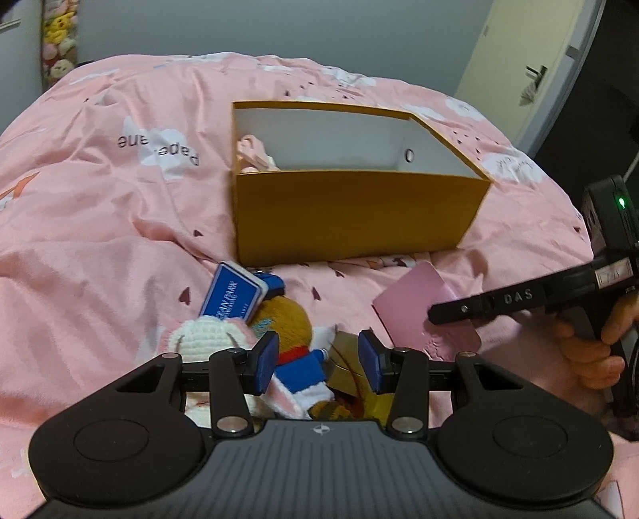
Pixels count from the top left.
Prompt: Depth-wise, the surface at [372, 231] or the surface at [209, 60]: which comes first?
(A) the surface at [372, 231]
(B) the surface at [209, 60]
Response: (A)

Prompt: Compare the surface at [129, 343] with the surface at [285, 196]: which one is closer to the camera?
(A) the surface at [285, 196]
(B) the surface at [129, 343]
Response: (B)

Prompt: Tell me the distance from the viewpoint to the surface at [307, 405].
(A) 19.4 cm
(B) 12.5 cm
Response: (A)

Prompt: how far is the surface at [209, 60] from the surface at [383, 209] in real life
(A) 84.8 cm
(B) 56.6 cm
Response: (A)

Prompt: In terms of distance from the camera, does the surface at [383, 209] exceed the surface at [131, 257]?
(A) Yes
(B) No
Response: (A)

